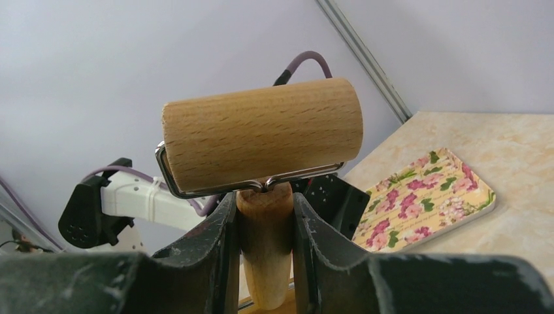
Input: How far away from the viewer does the spot at 151,22 sit?
Output: 72.4 centimetres
Input: What margin of depth does the spot at 48,69 have over the spot at 468,181?
Output: 22.7 centimetres
Input: distance from the spot at 68,228 to the spot at 491,67?
Output: 76.1 centimetres
Input: The spot at 491,67 or the spot at 68,228: which one is farther away from the camera?
Output: The spot at 491,67
Input: Say the depth of the spot at 142,110.
Output: 75.8 centimetres
Input: The spot at 210,16 is how far from the camera?
Output: 74.5 centimetres
Input: Estimate the distance that separates the spot at 210,16 and the spot at 48,69.
Output: 42.8 centimetres
Input: Estimate the real-world distance between the spot at 468,181 and the spot at 151,22.
Output: 79.8 centimetres
